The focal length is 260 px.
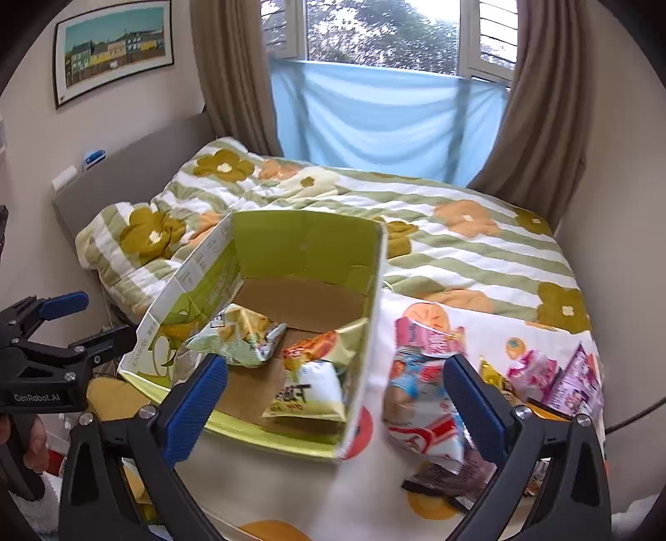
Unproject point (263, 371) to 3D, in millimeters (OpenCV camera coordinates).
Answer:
(-95, 118, 324)

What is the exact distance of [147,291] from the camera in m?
0.67

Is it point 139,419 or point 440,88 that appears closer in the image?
point 139,419

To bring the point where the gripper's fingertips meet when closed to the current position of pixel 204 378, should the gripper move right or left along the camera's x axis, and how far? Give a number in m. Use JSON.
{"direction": "left", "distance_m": 0.055}

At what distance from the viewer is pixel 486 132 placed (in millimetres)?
1045

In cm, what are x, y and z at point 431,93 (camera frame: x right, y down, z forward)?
(52.2, -101.2, 100.8)

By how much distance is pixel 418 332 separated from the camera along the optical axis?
0.31 metres

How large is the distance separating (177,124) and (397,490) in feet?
5.46

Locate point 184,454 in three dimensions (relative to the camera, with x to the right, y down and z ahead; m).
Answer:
(-0.055, 0.063, 0.066)

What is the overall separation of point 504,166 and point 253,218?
1266 millimetres

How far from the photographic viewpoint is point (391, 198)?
101.8 centimetres

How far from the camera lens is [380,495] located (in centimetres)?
21.4

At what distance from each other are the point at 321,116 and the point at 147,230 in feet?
3.73

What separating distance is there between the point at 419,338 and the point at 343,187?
3.002 ft

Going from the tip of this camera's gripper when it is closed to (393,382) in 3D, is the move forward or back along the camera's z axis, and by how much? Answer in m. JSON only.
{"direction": "forward", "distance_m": 0.096}

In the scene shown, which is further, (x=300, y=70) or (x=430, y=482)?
(x=300, y=70)

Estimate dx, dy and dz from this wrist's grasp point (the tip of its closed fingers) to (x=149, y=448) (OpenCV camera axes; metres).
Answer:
(-0.056, 0.013, -0.080)

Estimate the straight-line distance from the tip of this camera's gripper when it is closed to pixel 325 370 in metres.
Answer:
0.12

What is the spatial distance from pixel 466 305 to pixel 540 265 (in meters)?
0.43

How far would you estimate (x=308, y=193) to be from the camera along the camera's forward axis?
1041 mm

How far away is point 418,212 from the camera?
943 mm

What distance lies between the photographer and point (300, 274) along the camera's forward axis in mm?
437

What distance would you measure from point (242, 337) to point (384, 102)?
140.5 centimetres

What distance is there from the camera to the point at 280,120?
132.1cm

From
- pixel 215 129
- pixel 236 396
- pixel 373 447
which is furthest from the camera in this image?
pixel 215 129

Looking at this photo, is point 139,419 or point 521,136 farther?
point 521,136

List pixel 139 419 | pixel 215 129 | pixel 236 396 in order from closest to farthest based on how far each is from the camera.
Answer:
pixel 139 419, pixel 236 396, pixel 215 129
